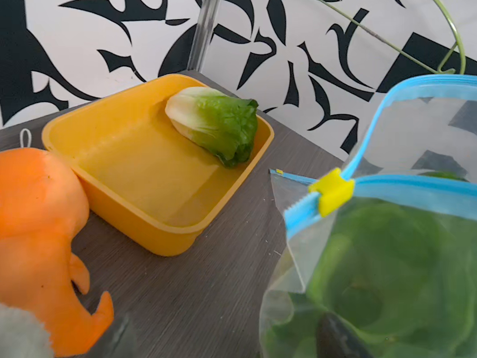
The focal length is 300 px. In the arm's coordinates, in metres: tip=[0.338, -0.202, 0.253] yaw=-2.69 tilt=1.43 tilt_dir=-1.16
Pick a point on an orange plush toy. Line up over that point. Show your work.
Orange plush toy: pixel (29, 267)
Where the gripper would land: below the image
Offset right in the image ≈ -0.124 m
Offset up in the image ≈ 0.111 m
Image right, in the arm's axes = (cos(yaw), sin(yaw)) = (cos(-2.69), sin(-2.69)) = (-0.900, -0.436)
Image up, in the arm's axes = (-sin(yaw), cos(yaw)) = (0.436, -0.900)
Move = offset right · image right + offset up · image up = -0.124 · (-0.900, -0.436) + 0.111 · (0.436, -0.900) = (0.160, -0.046) m
Goal = tip + move = (0.338, -0.202) + (0.160, -0.046) = (0.498, -0.248) m
Distance to move = √(0.160² + (-0.046)²) = 0.166 m
Lined up to begin with (within 0.02 m)? 0.166 ≥ 0.02, so no
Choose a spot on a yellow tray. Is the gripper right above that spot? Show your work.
Yellow tray: pixel (157, 185)
Where the gripper would land: below the image
Offset right in the image ≈ -0.040 m
Offset up in the image ≈ 0.313 m
Image right, in the arm's axes = (cos(yaw), sin(yaw)) = (cos(-2.69), sin(-2.69)) = (-0.900, -0.436)
Image up, in the arm's axes = (-sin(yaw), cos(yaw)) = (0.436, -0.900)
Move = offset right · image right + offset up · image up = -0.040 · (-0.900, -0.436) + 0.313 · (0.436, -0.900) = (0.172, -0.264) m
Goal = tip + move = (0.338, -0.202) + (0.172, -0.264) = (0.510, -0.466) m
Distance to move = √(0.172² + (-0.264)²) = 0.315 m
Lined up (within 0.02 m)? 0.315 ≥ 0.02, so no
